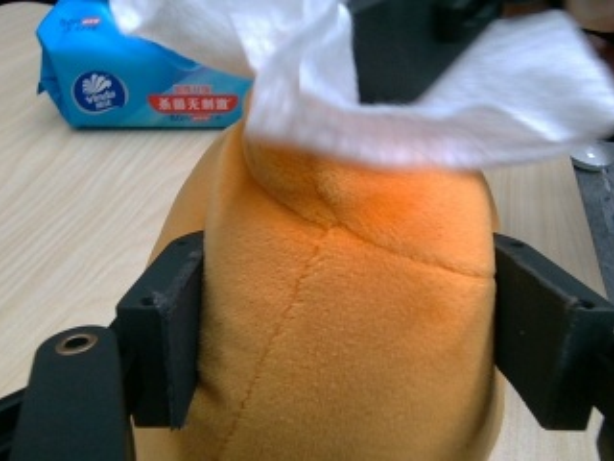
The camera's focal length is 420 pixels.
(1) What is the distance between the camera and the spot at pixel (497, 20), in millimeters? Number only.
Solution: 86
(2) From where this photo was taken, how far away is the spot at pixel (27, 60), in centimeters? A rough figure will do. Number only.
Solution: 37
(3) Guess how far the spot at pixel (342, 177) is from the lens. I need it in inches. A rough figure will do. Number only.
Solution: 3
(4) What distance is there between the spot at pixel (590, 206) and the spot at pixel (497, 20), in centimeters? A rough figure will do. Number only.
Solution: 139
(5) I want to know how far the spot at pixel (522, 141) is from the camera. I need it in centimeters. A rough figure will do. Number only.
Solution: 8
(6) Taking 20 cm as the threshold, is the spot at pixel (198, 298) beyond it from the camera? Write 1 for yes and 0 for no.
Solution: 0
